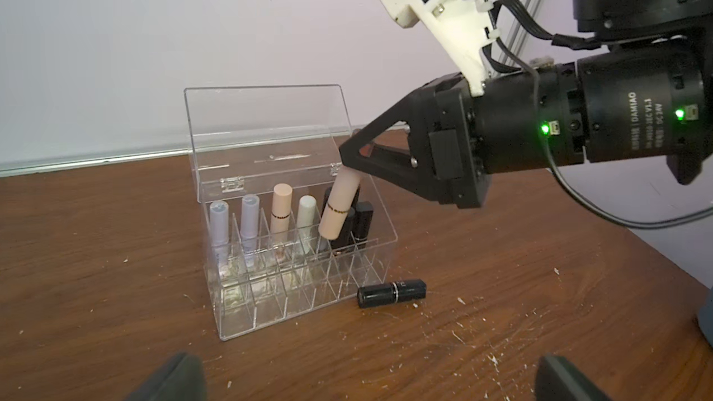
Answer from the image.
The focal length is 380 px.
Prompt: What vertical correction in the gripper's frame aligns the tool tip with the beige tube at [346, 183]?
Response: Down by 7 cm

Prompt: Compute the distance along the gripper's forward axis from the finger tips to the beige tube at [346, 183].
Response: 19 cm

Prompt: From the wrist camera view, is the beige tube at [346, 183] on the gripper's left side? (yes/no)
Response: Yes

